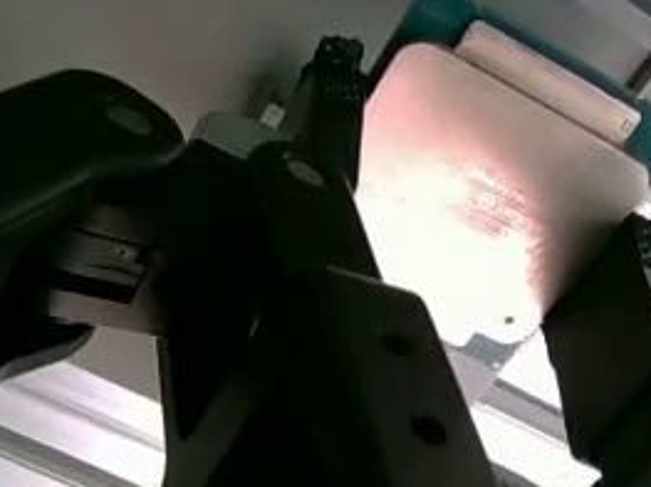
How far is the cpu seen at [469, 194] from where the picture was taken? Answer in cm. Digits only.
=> 14.2
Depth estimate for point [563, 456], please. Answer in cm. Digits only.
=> 24.1
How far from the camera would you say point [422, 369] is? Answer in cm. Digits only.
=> 8.4
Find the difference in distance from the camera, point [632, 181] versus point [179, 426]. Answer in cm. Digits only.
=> 3.6
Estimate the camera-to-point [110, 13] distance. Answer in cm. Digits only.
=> 18.2
